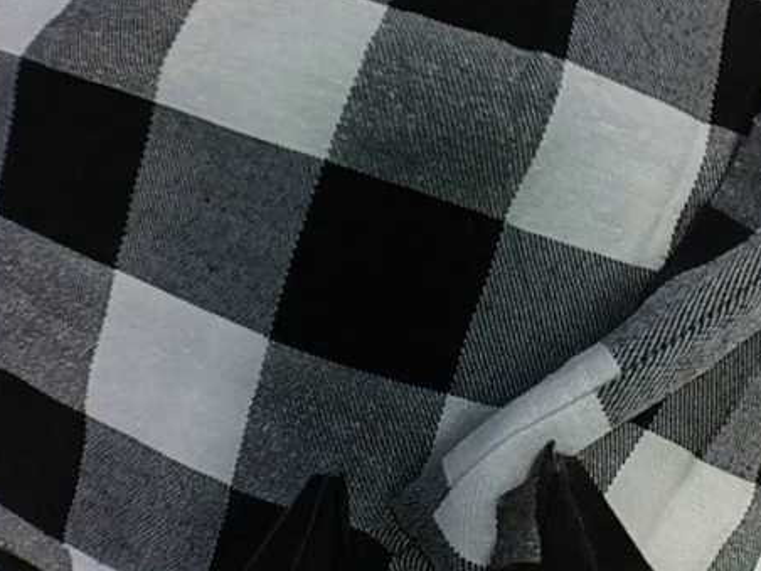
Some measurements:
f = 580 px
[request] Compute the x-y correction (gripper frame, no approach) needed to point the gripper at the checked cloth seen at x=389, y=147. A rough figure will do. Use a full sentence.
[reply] To point right at the checked cloth, I need to shift 1 centimetre left and 4 centimetres up.
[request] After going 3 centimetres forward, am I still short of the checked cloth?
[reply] yes
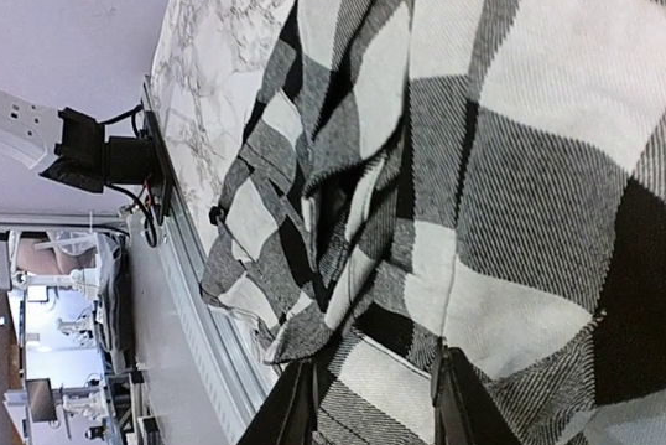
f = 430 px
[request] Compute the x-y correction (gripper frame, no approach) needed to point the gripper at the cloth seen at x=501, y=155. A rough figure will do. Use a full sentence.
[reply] To point right at the cloth seen at x=501, y=155, I need to shift 3 centimetres right and 5 centimetres up.
